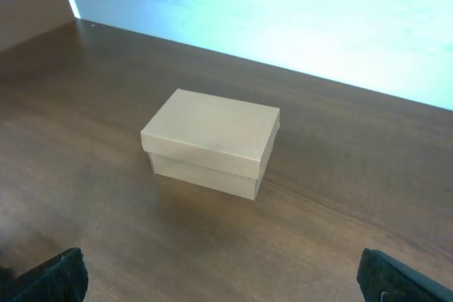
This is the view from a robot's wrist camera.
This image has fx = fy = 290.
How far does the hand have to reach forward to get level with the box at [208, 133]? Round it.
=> 14 in
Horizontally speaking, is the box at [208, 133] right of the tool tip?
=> no
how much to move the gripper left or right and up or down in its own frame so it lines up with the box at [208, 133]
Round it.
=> left 1 in / down 3 in
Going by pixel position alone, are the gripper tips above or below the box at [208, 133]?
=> below
